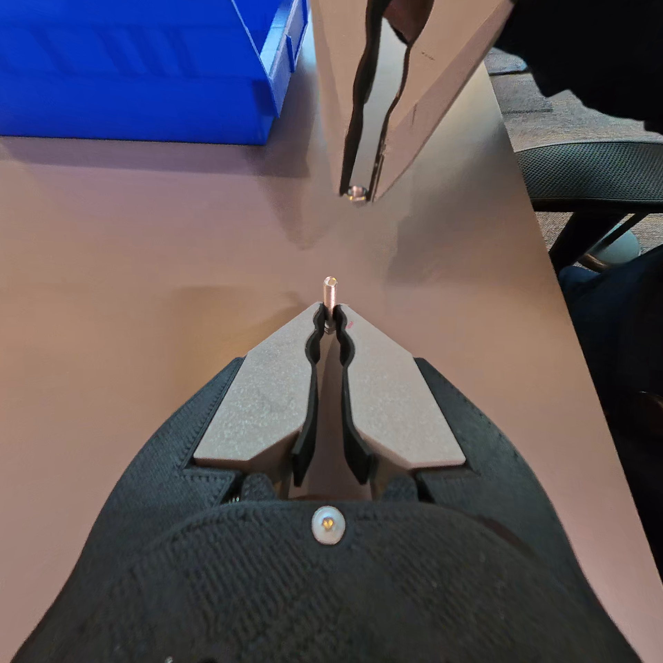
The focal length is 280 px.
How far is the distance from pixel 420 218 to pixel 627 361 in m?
0.19

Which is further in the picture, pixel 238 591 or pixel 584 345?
pixel 584 345

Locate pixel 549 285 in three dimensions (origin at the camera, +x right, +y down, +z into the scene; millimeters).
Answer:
(140, -29, 179)

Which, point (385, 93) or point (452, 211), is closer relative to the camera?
point (452, 211)

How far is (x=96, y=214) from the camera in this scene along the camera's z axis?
22.1cm

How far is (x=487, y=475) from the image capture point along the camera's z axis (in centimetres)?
6.1

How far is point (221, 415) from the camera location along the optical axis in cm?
7.5

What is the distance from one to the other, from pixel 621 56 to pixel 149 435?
1.247ft

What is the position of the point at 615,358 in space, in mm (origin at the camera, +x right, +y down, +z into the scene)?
(226, 22, 222)

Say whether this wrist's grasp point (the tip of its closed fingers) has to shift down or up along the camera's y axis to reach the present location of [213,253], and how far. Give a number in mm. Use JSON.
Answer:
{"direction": "up", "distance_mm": 41}

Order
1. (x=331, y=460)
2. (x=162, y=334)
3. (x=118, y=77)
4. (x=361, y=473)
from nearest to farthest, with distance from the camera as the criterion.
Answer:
(x=361, y=473)
(x=331, y=460)
(x=162, y=334)
(x=118, y=77)

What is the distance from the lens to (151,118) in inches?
8.98

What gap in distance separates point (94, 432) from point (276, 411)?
0.15 metres

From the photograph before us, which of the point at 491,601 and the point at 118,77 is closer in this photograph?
the point at 491,601

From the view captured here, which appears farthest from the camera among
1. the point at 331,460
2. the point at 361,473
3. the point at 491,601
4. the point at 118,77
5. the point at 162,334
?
the point at 118,77

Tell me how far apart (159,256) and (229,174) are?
9.0 cm

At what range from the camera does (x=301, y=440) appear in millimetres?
70

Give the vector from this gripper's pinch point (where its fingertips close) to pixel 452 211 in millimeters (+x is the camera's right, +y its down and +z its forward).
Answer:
(90, -74, 53)

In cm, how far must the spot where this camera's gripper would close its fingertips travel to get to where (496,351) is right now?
10.3

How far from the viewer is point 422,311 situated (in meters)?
0.18

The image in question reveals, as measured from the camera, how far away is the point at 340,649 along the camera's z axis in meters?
0.04

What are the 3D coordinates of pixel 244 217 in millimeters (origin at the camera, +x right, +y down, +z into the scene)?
(-66, -87, 213)

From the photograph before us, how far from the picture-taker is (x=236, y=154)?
24.0 cm

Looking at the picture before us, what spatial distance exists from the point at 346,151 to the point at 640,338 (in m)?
0.27

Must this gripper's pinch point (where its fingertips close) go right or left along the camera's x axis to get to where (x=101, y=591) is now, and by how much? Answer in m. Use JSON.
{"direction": "left", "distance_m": 0.037}

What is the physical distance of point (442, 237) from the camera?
0.647ft

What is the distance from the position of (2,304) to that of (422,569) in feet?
0.95
